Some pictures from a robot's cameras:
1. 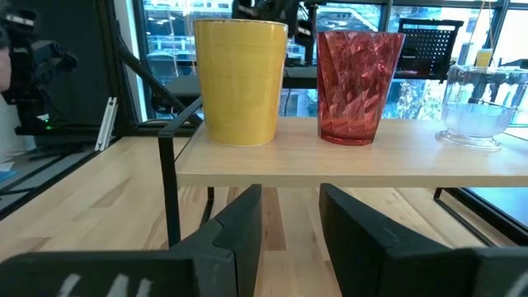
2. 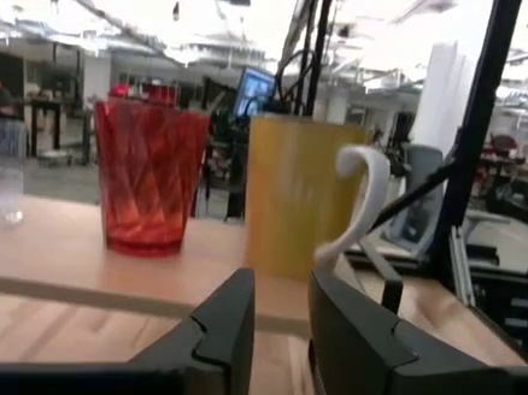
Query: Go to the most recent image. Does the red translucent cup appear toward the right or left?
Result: left
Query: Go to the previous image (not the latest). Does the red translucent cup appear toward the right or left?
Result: right
